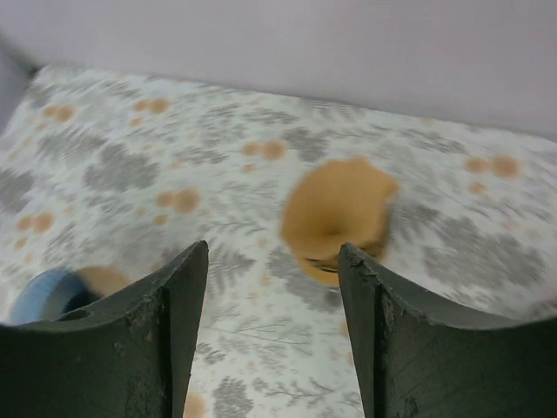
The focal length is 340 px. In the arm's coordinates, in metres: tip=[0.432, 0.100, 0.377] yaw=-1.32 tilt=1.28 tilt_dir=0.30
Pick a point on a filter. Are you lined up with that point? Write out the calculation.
Filter: at (335, 213)
Going straight down, the gripper lands at: (317, 318)
Gap right in the picture ≈ 0.033 m
Gap up in the picture ≈ 0.093 m
Picture right, in the arm's axes = (cos(yaw), sin(yaw)) = (cos(-1.32), sin(-1.32)) = (0.248, -0.969)
Picture up, in the arm's axes = (-sin(yaw), cos(yaw)) = (0.969, 0.248)
Move = gap right * picture right + gap up * picture up = 0.033 * (0.248, -0.969) + 0.093 * (0.969, 0.248) = (0.098, -0.009) m
Target = tip + move = (0.432, 0.100) + (0.098, -0.009) = (0.530, 0.091) m
Length of the move = sqrt(0.098^2 + (-0.009)^2) = 0.098 m
Lined up (within 0.02 m)? 0.098 >= 0.02, so no
